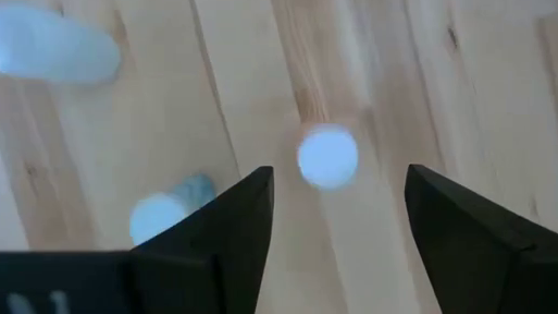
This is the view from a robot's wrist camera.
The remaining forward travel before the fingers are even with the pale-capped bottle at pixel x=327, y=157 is 44 millimeters.
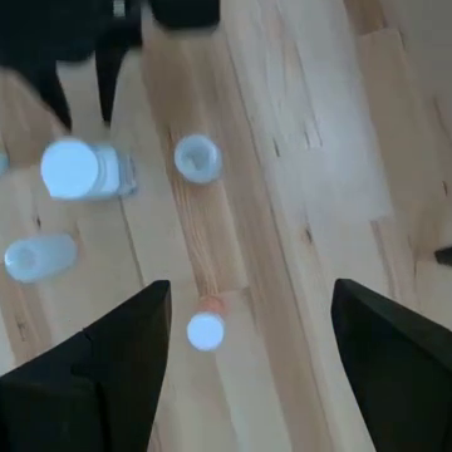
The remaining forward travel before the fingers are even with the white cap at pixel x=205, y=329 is 151 millimeters.
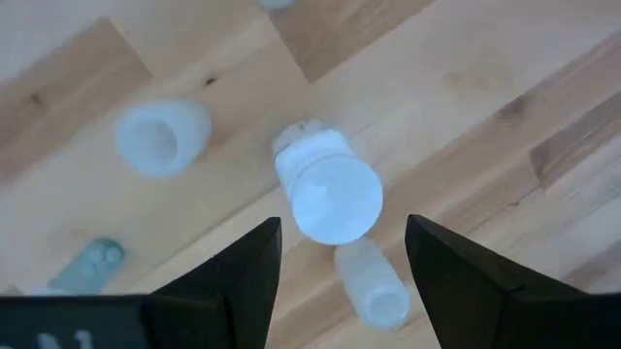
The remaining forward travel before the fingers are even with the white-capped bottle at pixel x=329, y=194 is 22 millimeters.
